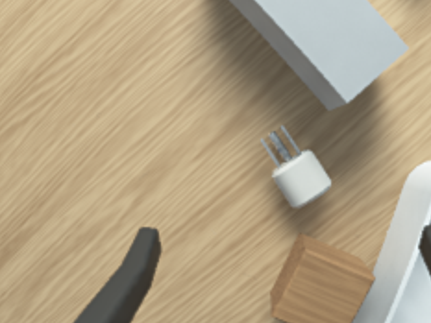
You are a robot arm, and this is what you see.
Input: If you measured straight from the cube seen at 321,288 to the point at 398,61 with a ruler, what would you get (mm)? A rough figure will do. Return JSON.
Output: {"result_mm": 137}
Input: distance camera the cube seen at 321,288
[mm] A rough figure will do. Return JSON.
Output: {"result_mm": 203}
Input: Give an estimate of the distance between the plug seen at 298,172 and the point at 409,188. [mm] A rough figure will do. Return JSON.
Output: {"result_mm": 68}
